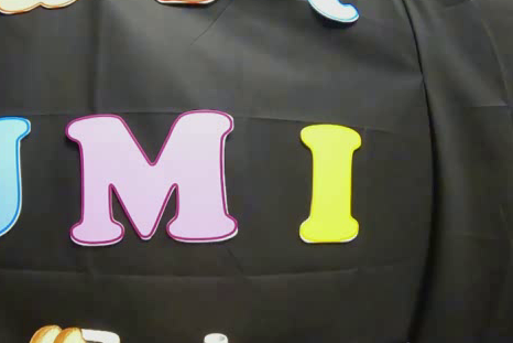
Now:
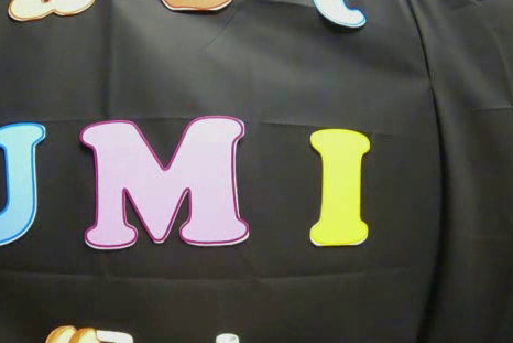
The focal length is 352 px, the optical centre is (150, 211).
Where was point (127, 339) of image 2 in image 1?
[113, 338]
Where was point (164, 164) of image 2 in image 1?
[151, 159]
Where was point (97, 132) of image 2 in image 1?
[83, 127]
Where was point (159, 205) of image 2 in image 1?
[146, 201]
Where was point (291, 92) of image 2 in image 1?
[281, 86]
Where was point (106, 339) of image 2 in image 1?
[92, 338]
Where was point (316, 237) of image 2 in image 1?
[306, 234]
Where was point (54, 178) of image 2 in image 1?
[39, 173]
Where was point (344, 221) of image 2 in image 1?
[334, 217]
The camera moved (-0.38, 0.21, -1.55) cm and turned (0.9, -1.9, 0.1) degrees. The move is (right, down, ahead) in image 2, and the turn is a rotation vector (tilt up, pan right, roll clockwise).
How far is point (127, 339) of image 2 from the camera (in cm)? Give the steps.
Same point in image 1: (113, 338)
Lens distortion: too large to triangulate
Estimated depth: about 59.4 cm
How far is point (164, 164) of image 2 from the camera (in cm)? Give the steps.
Same point in image 1: (151, 159)
Lens distortion: too large to triangulate
Estimated depth: about 75.2 cm
